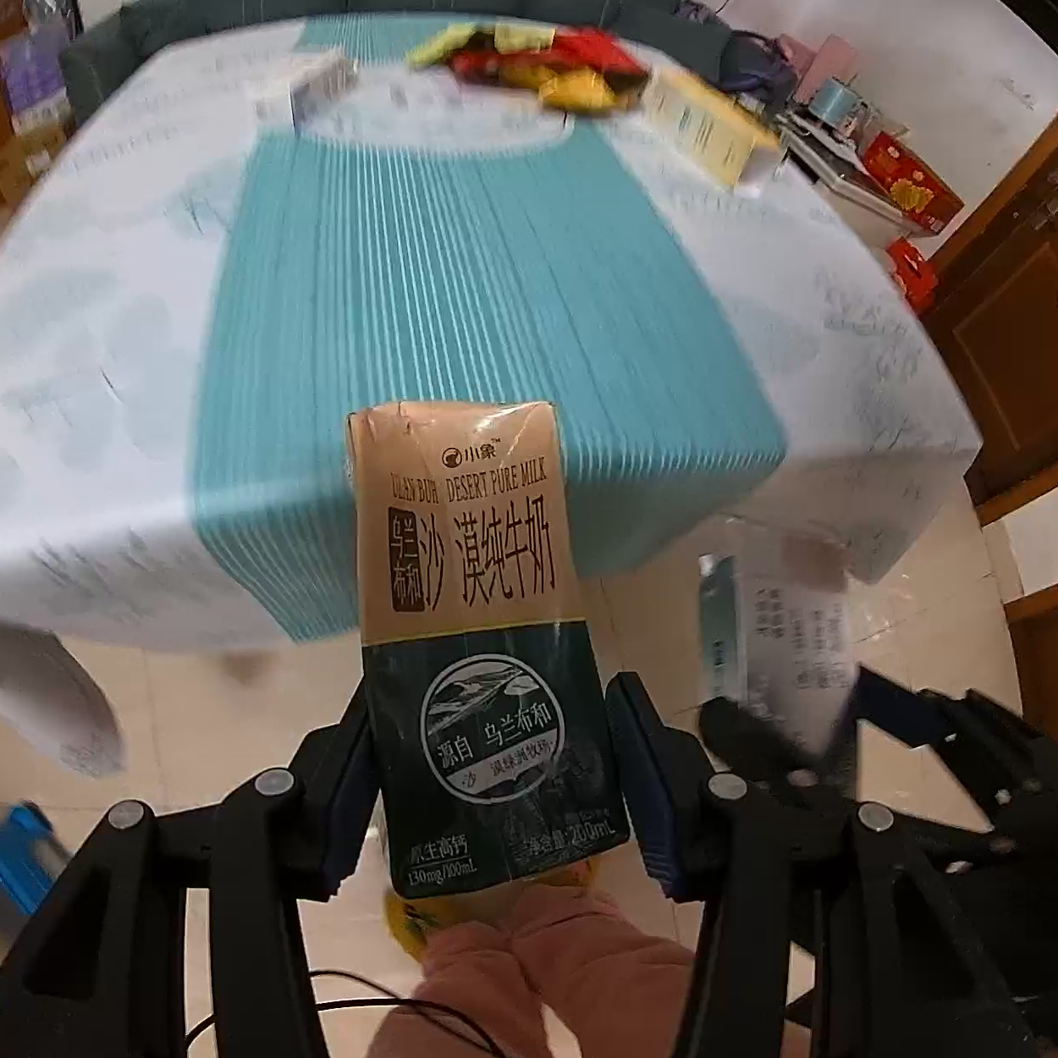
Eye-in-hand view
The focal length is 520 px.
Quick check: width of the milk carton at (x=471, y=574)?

1.8 in

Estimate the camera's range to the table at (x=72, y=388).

5.7 in

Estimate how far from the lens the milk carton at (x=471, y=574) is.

3.9 in

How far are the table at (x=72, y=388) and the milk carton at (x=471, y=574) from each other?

6.9 in

